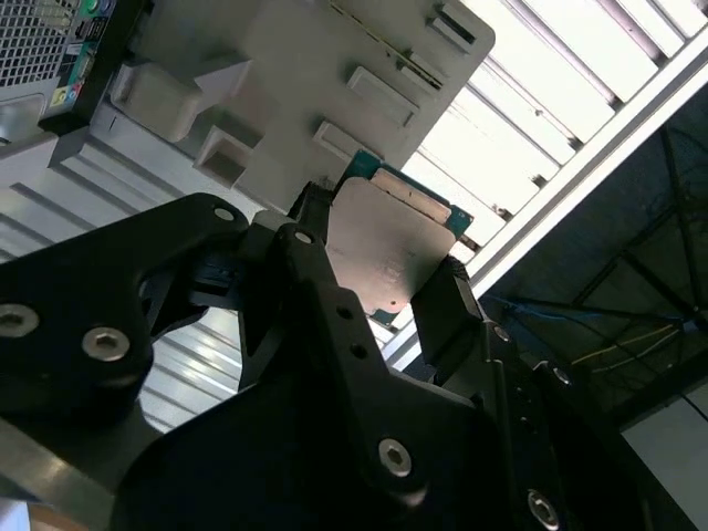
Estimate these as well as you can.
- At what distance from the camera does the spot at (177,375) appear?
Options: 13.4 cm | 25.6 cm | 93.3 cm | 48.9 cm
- 48.9 cm
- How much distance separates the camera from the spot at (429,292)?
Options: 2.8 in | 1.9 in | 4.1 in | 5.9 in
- 5.9 in
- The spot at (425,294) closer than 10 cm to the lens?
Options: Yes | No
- No
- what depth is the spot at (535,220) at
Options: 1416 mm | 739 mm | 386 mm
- 386 mm
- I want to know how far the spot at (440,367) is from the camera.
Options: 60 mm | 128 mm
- 128 mm
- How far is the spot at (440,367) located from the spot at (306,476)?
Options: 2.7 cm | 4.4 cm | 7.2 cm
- 7.2 cm
